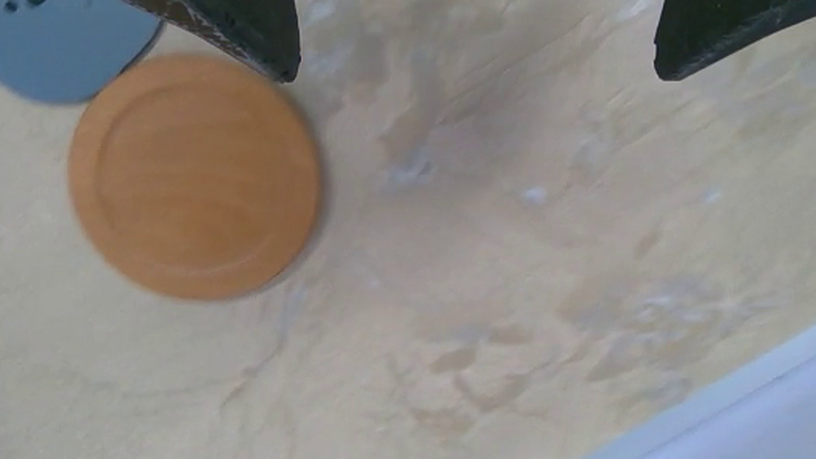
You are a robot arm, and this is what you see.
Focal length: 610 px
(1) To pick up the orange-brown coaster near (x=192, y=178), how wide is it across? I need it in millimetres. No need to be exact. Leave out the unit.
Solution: 92
